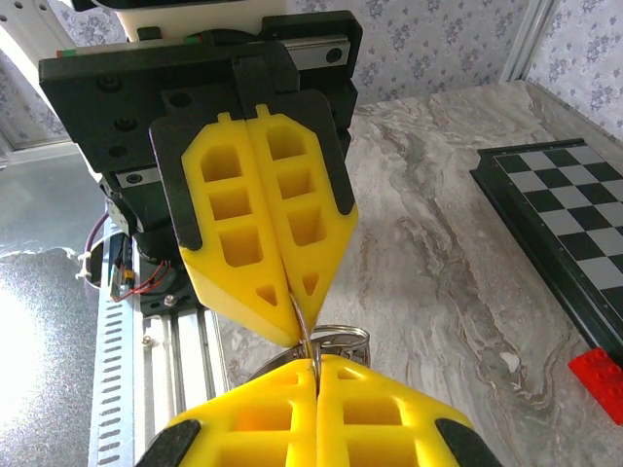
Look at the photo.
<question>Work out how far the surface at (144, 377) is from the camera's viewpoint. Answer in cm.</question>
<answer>38.9 cm.</answer>
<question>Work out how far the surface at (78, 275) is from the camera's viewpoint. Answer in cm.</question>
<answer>46.8 cm.</answer>
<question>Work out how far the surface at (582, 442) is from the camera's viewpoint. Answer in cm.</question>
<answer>34.9 cm.</answer>
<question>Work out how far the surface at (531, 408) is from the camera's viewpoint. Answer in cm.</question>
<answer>36.8 cm.</answer>
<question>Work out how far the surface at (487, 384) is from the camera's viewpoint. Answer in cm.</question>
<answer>38.4 cm.</answer>
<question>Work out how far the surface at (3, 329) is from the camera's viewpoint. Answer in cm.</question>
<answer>42.3 cm.</answer>
